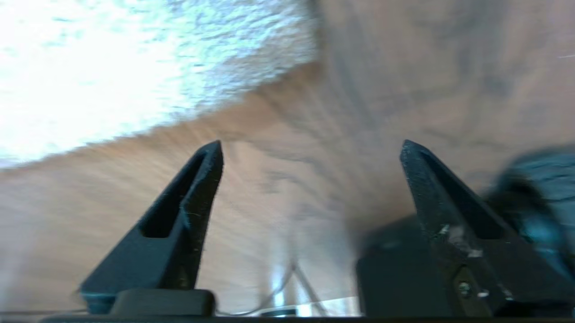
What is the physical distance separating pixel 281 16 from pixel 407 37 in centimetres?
8.3

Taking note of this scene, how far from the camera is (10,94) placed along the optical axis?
0.548 feet

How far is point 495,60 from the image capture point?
20.7 cm

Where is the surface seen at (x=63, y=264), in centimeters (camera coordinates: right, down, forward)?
(-35.5, 15.2, 45.8)

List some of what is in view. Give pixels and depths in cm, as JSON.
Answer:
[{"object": "floor", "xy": [291, 179], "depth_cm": 31.9}]

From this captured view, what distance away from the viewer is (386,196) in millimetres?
382

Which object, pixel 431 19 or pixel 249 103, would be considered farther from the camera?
pixel 249 103

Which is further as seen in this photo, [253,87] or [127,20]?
[253,87]

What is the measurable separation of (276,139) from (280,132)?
0.011 meters

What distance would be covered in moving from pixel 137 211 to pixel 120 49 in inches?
9.29

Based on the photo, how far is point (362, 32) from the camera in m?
0.177

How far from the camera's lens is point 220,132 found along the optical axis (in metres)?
0.238

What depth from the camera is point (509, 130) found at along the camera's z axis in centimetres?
28.7

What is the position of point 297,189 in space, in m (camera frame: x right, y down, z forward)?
(0.012, 0.025, 0.341)

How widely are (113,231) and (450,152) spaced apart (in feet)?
1.369

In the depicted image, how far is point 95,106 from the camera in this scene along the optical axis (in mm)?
181

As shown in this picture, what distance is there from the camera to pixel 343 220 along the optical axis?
0.432 m

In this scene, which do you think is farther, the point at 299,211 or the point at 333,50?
the point at 299,211
